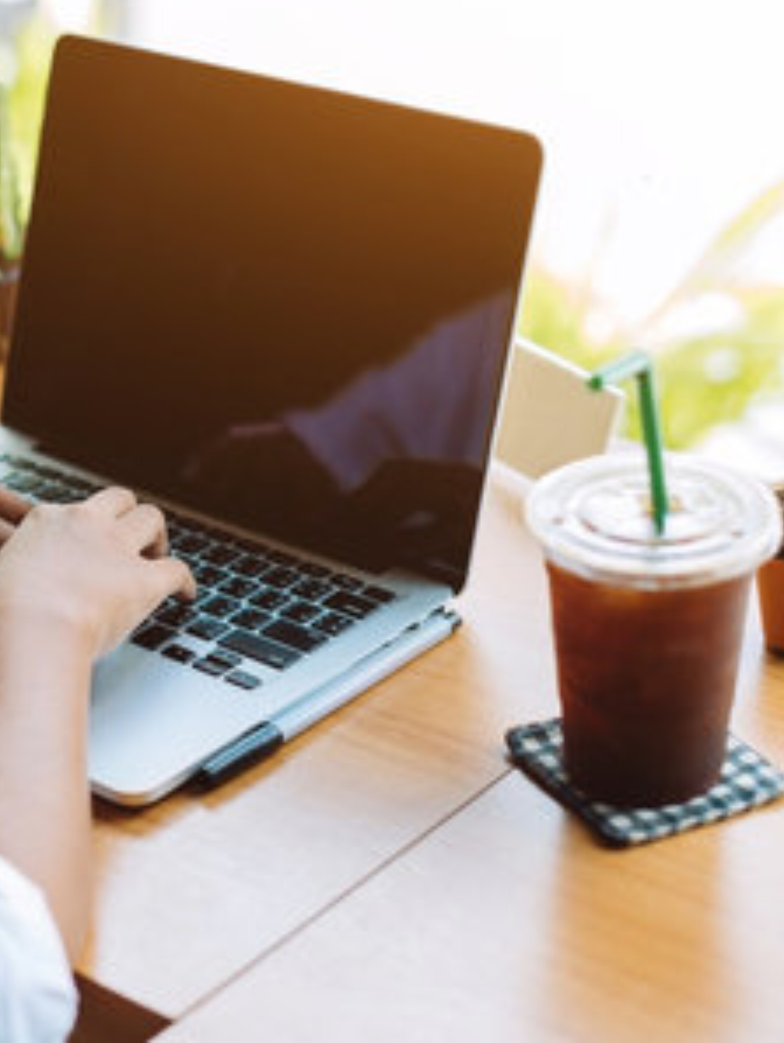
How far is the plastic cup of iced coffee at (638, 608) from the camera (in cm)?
94.9
